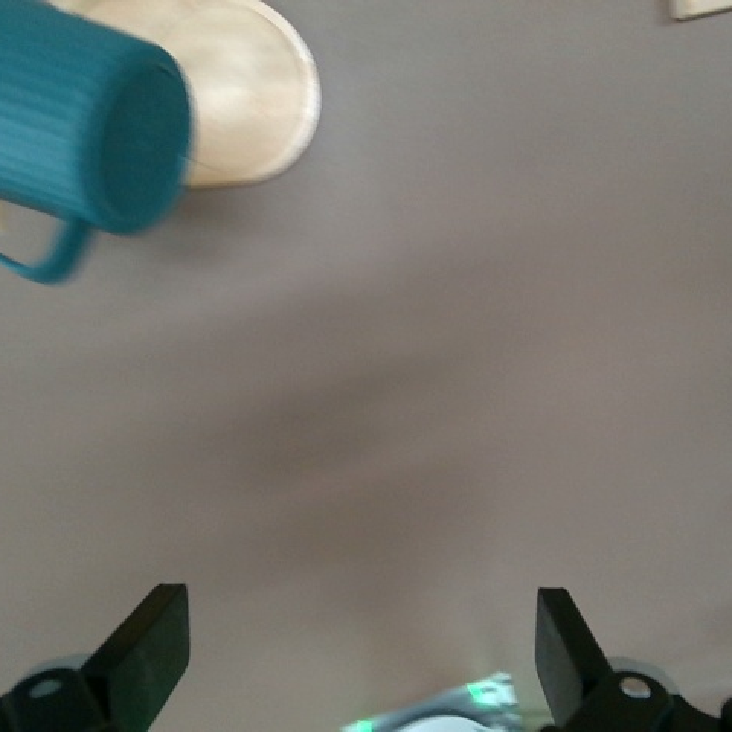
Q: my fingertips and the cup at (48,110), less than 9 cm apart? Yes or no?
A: No
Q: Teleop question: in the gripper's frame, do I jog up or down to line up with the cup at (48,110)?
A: Up
